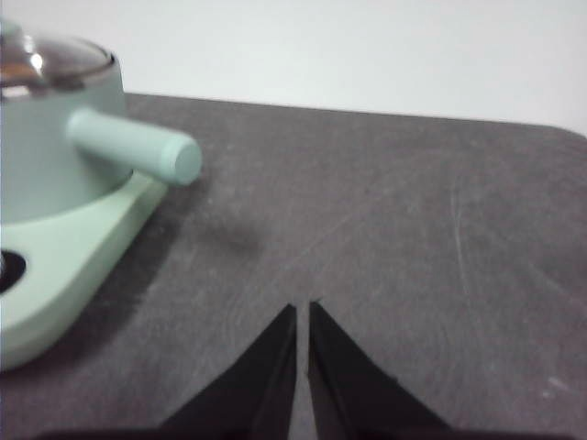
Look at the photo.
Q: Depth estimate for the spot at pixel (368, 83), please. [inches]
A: 26.5 in
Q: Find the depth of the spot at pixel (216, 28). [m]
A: 0.644 m
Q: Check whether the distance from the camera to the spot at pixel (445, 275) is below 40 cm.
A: yep
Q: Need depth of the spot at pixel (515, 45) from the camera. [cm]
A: 62.4 cm
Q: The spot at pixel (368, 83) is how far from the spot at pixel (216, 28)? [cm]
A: 25.3 cm
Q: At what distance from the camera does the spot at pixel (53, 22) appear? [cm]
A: 65.2 cm
